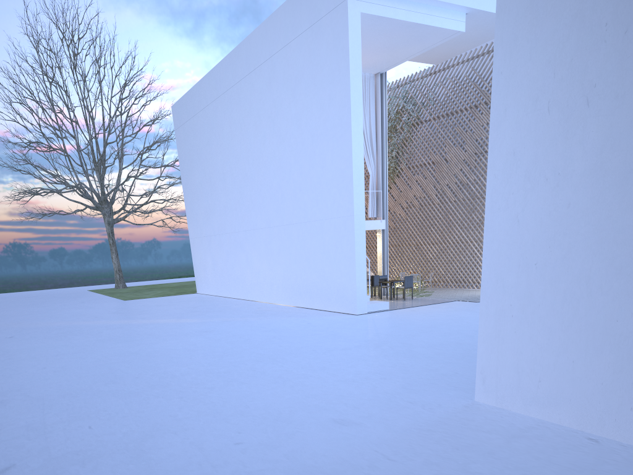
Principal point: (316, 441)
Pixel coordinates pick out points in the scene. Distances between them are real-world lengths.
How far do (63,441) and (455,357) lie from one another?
10.7ft

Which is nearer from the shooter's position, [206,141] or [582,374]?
[582,374]

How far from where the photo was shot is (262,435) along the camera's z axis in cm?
298

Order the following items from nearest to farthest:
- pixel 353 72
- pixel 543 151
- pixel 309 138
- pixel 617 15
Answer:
pixel 617 15 < pixel 543 151 < pixel 353 72 < pixel 309 138

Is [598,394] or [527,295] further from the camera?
[527,295]

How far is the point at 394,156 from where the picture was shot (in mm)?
11132

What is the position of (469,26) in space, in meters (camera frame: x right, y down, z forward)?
(2.30, -6.26, 7.66)

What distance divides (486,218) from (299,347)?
9.34 feet

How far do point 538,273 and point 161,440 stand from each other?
2321 millimetres

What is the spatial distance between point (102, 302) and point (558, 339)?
41.8ft

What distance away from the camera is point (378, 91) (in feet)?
29.2

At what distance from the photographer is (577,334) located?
8.68 feet

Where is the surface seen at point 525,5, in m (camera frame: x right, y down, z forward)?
(1.02, -2.13, 2.48)

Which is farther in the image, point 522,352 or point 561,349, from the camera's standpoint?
point 522,352

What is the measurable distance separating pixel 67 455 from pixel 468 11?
827 centimetres

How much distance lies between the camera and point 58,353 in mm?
6100

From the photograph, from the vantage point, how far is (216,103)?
10.2 meters

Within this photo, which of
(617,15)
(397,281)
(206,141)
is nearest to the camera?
(617,15)

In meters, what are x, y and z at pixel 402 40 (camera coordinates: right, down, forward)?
(1.25, -5.87, 7.44)

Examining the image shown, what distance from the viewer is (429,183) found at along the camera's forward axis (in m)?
10.6

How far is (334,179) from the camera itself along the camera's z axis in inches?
291

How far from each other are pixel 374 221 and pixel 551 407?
7.75 meters

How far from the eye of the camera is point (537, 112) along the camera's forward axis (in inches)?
101
